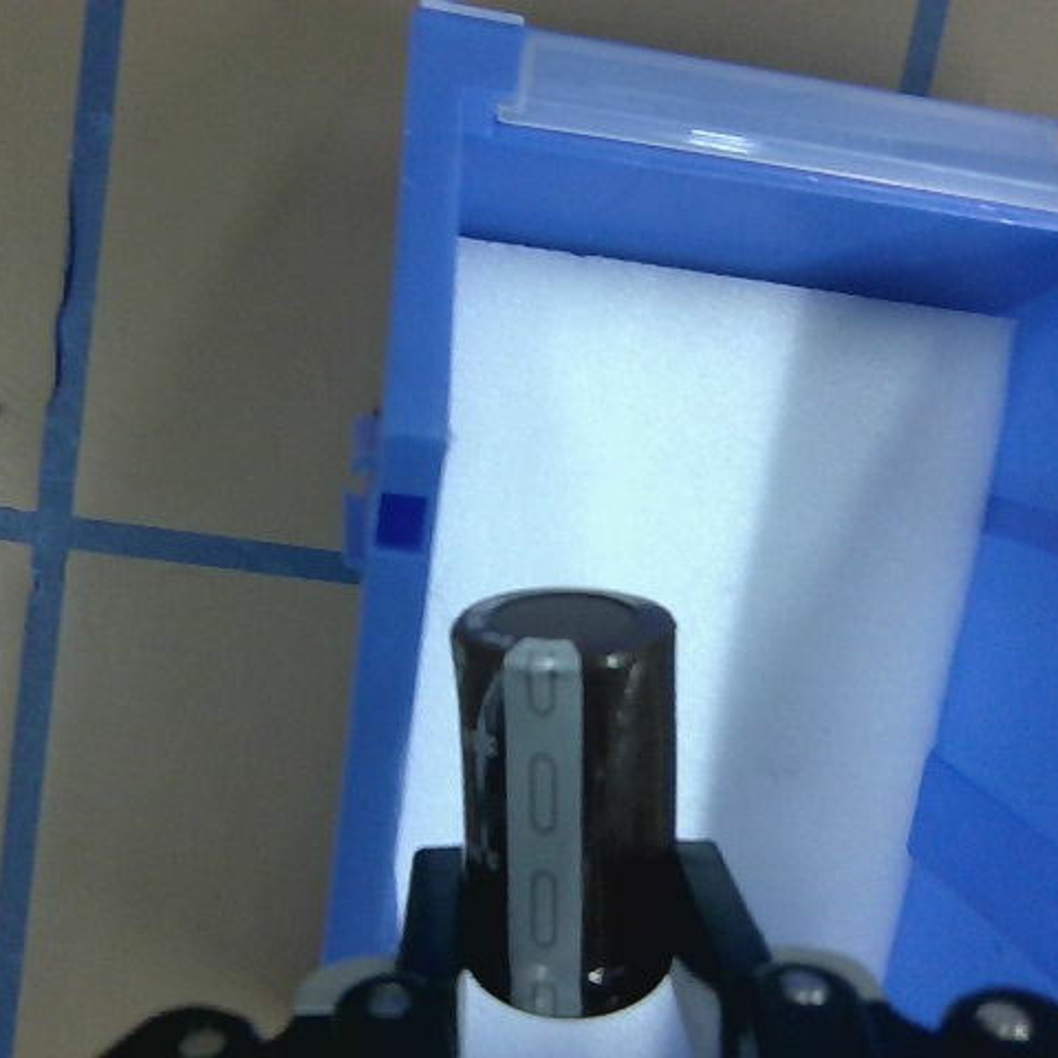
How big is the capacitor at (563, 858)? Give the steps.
True size ≈ 5.8 cm
Endpoints: (563, 591), (563, 1017)
Apparent size = 1017 - 591 = 426 px
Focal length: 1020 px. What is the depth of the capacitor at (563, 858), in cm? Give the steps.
Distance from the camera = focal length × true size / apparent size = 1020 × 5.8 / 426 = 13.9 cm
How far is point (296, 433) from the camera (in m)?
0.30
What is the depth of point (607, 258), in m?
0.28
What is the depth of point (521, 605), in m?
0.15
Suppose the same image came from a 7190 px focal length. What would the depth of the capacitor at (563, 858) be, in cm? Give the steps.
Distance from the camera = focal length × true size / apparent size = 7190 × 5.8 / 426 = 97.9 cm
